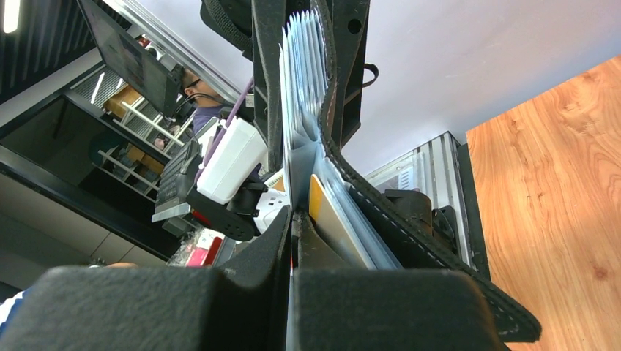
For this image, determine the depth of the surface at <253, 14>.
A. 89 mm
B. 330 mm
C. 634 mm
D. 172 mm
D. 172 mm
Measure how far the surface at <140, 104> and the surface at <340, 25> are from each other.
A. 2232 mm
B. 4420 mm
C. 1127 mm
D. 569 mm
B. 4420 mm
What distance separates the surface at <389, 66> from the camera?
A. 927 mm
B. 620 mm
B. 620 mm
